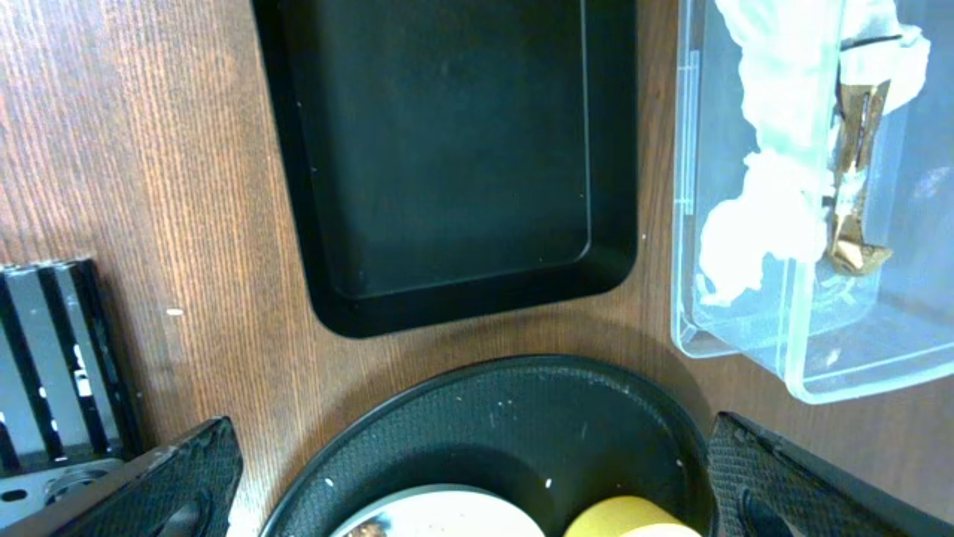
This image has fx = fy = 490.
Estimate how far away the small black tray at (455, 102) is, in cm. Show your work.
True size ~ 20.0 cm
Opposite edges: (285, 168), (635, 168)
Size in pixels = 635 - 285 = 350 px
Distance from the camera = focal length * true size / size in pixels = 490 * 20.0 / 350 = 28.0 cm
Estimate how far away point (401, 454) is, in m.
0.324
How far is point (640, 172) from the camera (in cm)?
32.4
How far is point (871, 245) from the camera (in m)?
0.354
